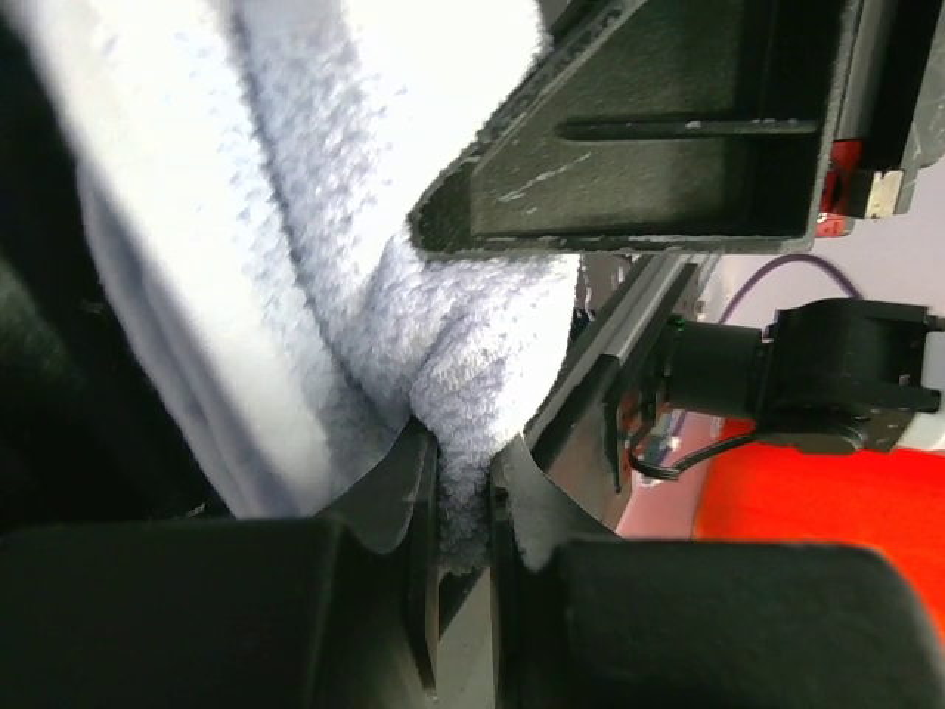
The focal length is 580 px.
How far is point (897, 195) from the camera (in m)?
0.116
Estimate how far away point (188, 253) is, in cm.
10.0
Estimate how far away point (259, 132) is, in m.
0.107
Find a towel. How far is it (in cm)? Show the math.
Pixel: (260, 141)
Edge pixels: (104, 284), (575, 284)
Size in the image = 575 - 104 = 471 px
True size ≈ 9.1 cm
Depth = focal length · true size / size in the image = 580 · 9.1 / 471 = 11.2 cm
